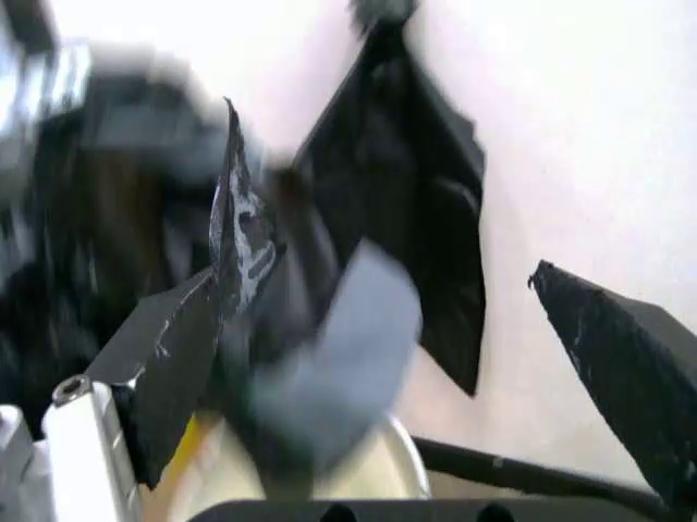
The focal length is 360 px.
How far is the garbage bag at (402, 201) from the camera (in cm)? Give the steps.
Actual size ≈ 21.8 cm
Opposite edges: (331, 234), (483, 165)
Size in the image = √((483 − 331)² + (234 − 165)²) = 167 px
Depth = focal length × actual size / size in the image = 360 × 21.8 / 167 = 47.0 cm
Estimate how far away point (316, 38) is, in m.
0.486
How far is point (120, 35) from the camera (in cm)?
58.9
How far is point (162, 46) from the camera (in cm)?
56.9
